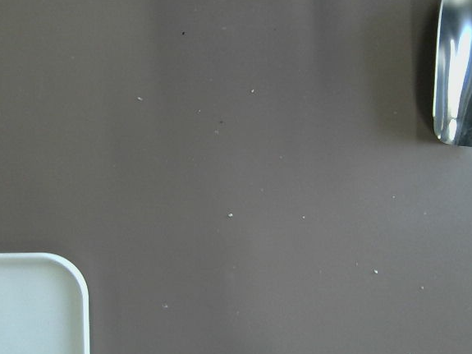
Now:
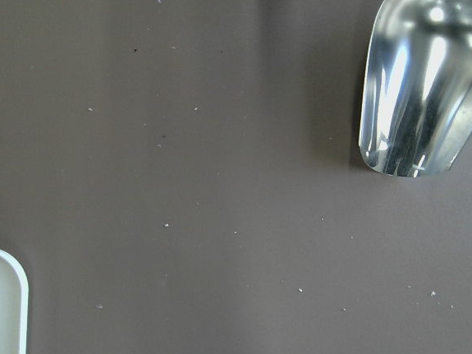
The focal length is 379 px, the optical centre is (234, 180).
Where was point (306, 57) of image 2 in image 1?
[364, 29]
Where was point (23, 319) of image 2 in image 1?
[84, 326]
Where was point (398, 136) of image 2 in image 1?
[469, 108]
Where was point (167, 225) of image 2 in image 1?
[231, 215]
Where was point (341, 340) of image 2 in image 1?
[421, 320]
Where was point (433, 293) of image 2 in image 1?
out of view
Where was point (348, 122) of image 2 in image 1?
[412, 95]
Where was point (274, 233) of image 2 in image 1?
[344, 215]
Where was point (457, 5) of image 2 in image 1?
out of view
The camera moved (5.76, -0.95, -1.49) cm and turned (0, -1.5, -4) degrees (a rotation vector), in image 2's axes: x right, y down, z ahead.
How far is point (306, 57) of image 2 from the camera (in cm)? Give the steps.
Same point in image 1: (364, 29)
Lens distortion: small
With the camera's turn undone = (364, 29) rotated by (0, 1.5, 4) degrees = (386, 37)
Shift in x = 386 - 306 = 80 px
Pixels from centre = 386 - 234 = 152 px
Depth = (focal length · move right - pixels from centre · move ahead) / shift = (379 · 5.76 - 152 · (-1.49)) / 80 = (2183.04 - (-226.48)) / 80 = 2409.52 / 80 = 30.1 cm
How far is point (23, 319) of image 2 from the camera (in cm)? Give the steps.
Same point in image 1: (84, 326)
Lens distortion: small
With the camera's turn undone = (84, 326) rotated by (0, 1.5, 4) degrees = (86, 314)
Shift in x = 86 - 23 = 63 px
Pixels from centre = 86 - 234 = -148 px
Depth = (focal length · move right - pixels from centre · move ahead) / shift = (379 · 5.76 - (-148) · (-1.49)) / 63 = (2183.04 - 220.52) / 63 = 1962.52 / 63 = 31.2 cm
